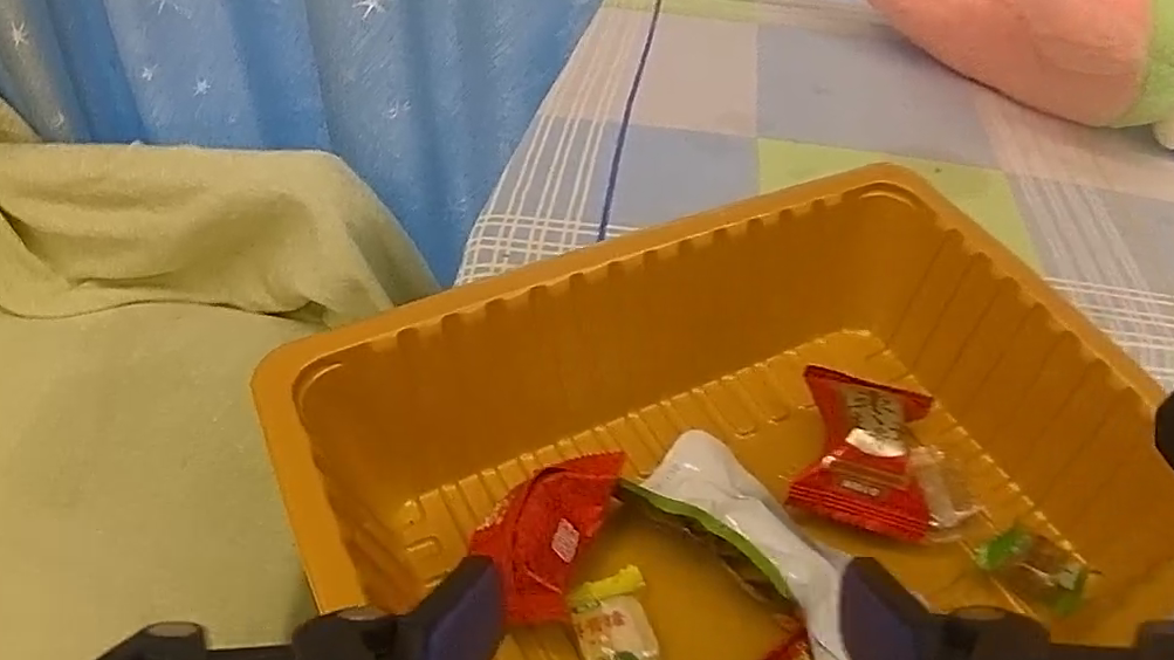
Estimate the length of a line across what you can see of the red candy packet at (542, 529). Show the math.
Physical size ≈ 3.1 cm
Edges: (494, 512), (586, 545)
Apparent size = √((586 − 494)² + (545 − 512)²) = 98 px
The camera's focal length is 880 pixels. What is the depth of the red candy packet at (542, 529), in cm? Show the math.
Depth = focal length × physical size / apparent size = 880 × 3.1 / 98 = 27.8 cm
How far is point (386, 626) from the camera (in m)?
0.104
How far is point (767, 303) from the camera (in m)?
0.349
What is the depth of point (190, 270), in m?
0.811
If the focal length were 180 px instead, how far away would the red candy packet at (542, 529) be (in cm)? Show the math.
Depth = focal length × physical size / apparent size = 180 × 3.1 / 98 = 5.7 cm
